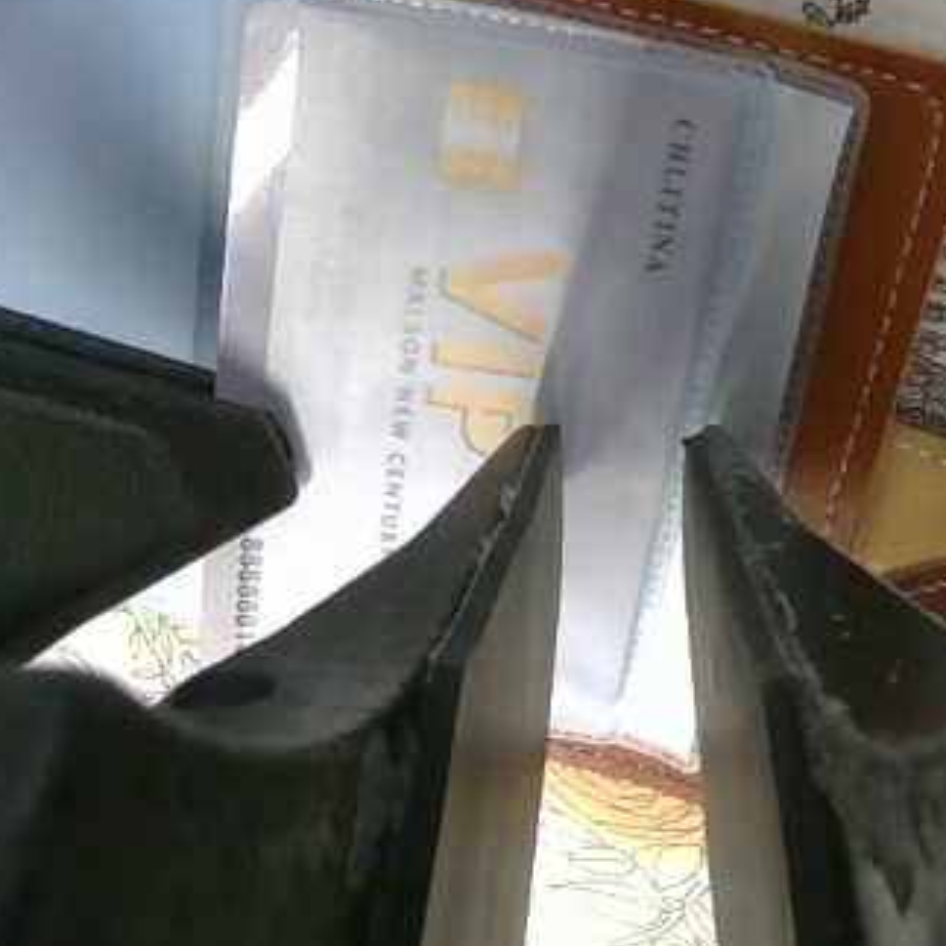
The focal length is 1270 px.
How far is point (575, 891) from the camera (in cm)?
19.5
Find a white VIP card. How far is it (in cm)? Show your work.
Pixel: (490, 159)
Edges: (226, 313), (708, 376)
Size in pixels = sqrt((708 - 226)**2 + (376 - 313)**2) = 486 px
Actual size ~ 5.7 cm
Distance = focal length * actual size / size in pixels = 1270 * 5.7 / 486 = 14.9 cm
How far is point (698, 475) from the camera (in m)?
0.132
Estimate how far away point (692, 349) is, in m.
0.144
